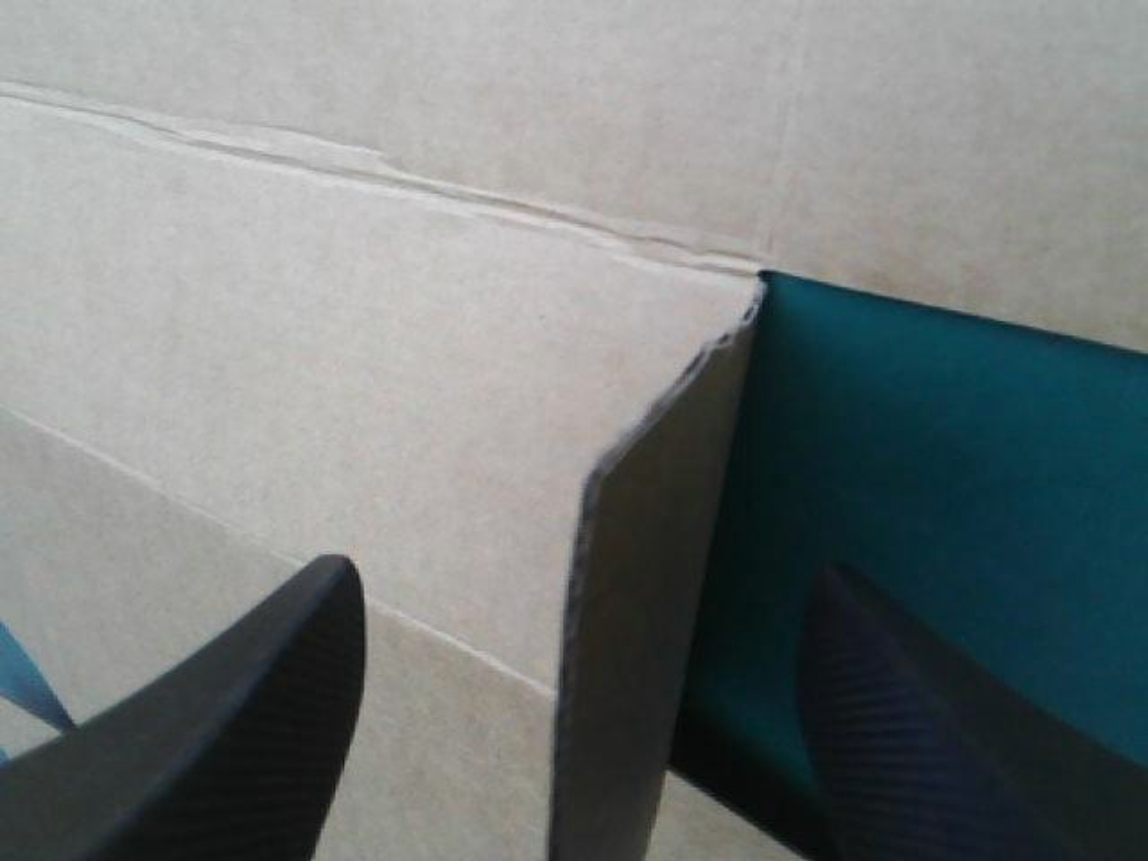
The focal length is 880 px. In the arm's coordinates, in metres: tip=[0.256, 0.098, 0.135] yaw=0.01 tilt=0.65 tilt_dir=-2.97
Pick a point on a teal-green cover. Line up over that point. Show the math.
Teal-green cover: at (958, 456)
Going straight down, the gripper lands at: (756, 464)
Gap right in the picture ≈ 0.032 m
Gap up in the picture ≈ 0.013 m
Picture right, in the arm's axes = (cos(yaw), sin(yaw)) = (cos(0.01), sin(0.01)) = (1.000, 0.010)
Picture up, in the arm's axes = (-sin(yaw), cos(yaw)) = (-0.010, 1.000)
Move = gap right × picture right + gap up × picture up = 0.032 × (1.000, 0.010) + 0.013 × (-0.010, 1.000) = (0.032, 0.013) m
Goal = tip + move = (0.256, 0.098) + (0.032, 0.013) = (0.288, 0.111) m
Length of the move = √(0.032² + 0.013²) = 0.035 m
Lined up before the move (within 0.02 m)? 0.035 ≥ 0.02, so no
